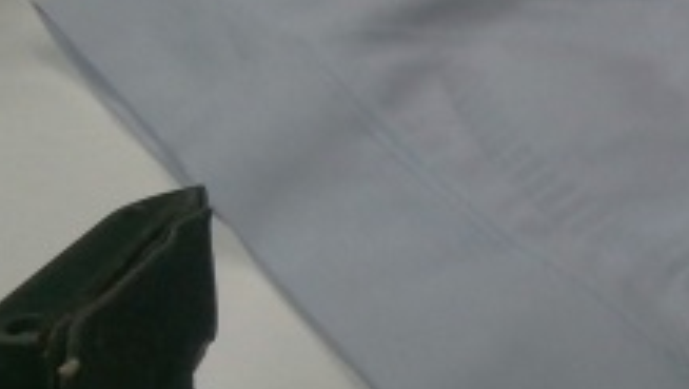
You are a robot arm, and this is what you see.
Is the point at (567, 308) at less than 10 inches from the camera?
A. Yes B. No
A. Yes

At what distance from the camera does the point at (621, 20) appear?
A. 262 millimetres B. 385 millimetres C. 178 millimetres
A. 262 millimetres

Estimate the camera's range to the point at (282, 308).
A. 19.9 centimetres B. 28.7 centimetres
A. 19.9 centimetres

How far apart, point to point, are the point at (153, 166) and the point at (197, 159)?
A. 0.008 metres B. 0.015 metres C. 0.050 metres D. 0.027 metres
D. 0.027 metres

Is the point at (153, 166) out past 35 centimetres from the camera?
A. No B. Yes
A. No

